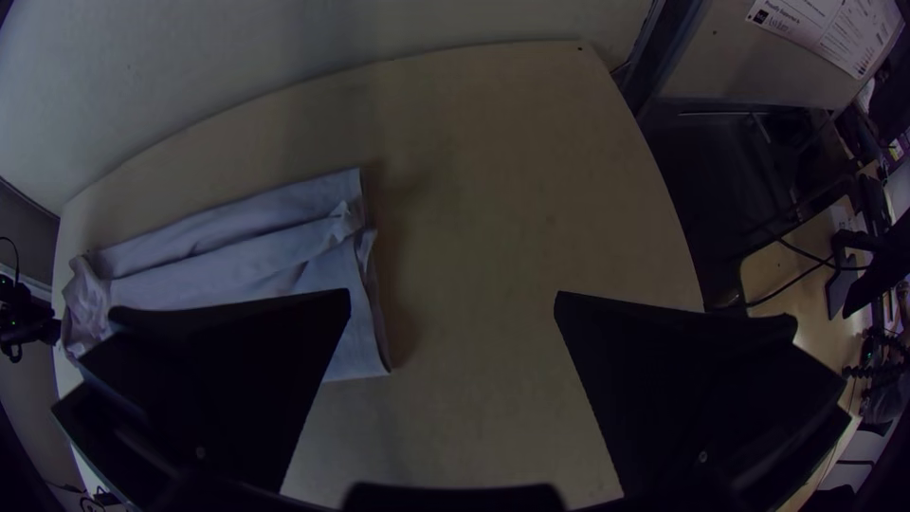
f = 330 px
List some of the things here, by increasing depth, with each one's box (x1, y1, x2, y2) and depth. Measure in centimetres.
1. folded gray cloth: [62, 169, 389, 380]; 27.3 cm
2. wooden desk: [53, 42, 702, 507]; 30.5 cm

